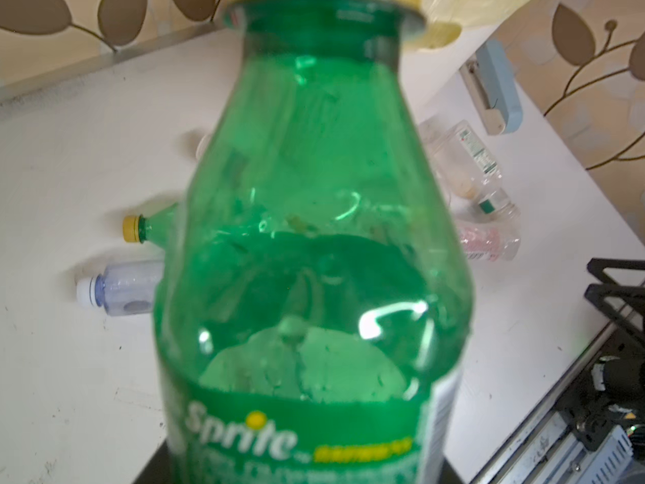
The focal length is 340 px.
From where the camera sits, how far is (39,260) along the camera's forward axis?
0.378 m

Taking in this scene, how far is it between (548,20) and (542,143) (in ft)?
0.720

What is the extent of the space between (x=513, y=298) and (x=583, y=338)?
0.125 meters

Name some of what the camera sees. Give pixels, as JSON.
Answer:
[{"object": "green bottle", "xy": [308, 255]}]

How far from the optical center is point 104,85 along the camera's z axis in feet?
1.498

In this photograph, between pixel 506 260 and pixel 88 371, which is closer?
pixel 88 371

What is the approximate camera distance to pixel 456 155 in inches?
20.96

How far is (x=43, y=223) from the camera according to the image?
0.389 metres

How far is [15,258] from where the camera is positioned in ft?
1.219

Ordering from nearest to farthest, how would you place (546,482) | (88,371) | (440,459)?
(440,459)
(88,371)
(546,482)

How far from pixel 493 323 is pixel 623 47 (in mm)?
493

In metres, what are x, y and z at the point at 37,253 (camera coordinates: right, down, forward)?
(-0.336, 0.012, 0.379)

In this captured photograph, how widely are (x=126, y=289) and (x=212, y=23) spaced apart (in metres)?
0.434

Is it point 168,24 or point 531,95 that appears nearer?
point 168,24

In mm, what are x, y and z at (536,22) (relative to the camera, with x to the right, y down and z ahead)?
(409, -395, 676)

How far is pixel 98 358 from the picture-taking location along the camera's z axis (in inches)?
14.54

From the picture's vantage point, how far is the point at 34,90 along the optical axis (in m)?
0.432

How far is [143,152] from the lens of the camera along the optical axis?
0.446 meters
